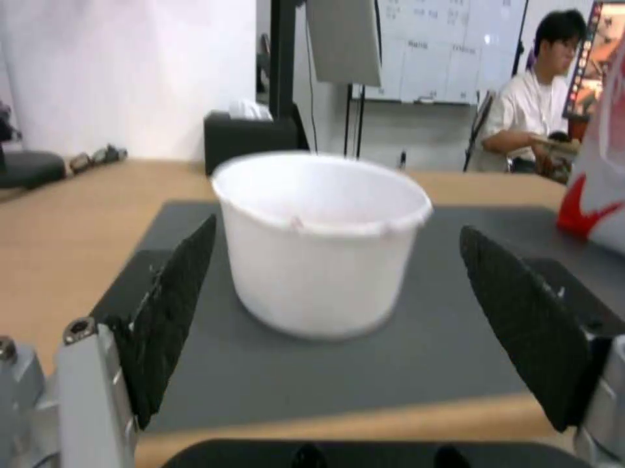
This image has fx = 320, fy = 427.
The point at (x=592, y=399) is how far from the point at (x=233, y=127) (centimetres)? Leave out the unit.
69.9

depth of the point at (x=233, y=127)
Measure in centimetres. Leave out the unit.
69.7

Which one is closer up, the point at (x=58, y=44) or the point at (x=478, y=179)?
point at (x=58, y=44)

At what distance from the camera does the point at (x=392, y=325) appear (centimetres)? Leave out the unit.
34.6

